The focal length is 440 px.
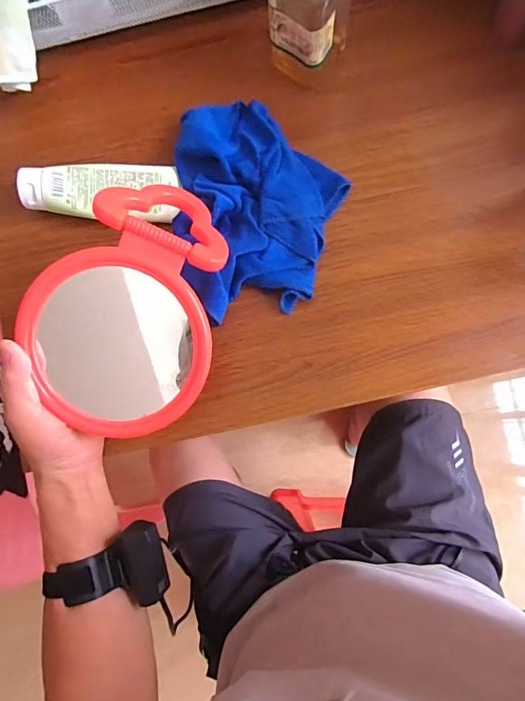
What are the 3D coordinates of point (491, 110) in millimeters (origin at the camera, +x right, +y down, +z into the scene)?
(231, -238, 471)

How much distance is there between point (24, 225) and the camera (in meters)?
0.469

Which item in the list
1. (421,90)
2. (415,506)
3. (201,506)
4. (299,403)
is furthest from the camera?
(201,506)

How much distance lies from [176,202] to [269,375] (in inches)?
6.79

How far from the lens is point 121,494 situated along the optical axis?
3.329ft

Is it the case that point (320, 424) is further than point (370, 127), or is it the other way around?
point (320, 424)

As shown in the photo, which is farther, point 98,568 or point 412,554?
point 412,554

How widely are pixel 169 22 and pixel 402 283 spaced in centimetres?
36.5

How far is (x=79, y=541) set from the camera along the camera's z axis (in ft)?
1.225

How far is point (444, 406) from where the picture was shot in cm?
61.3

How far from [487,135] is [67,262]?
41.5 centimetres

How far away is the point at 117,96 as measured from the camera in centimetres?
49.3

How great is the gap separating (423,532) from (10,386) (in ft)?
1.568

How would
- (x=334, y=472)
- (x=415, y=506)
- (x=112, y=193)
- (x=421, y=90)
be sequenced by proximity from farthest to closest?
(x=334, y=472)
(x=415, y=506)
(x=421, y=90)
(x=112, y=193)

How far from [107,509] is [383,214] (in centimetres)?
38.3

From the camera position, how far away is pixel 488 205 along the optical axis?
44.4 centimetres

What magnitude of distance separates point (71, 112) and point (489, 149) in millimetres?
429

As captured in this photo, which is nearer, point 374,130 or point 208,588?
point 374,130

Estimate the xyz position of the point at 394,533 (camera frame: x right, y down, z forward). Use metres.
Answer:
(0.167, 0.233, 0.540)

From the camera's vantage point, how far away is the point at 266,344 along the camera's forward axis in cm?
43.3

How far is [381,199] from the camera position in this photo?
0.448 metres

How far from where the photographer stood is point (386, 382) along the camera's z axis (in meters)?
0.418

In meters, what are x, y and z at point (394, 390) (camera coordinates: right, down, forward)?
(0.125, 0.040, 0.418)
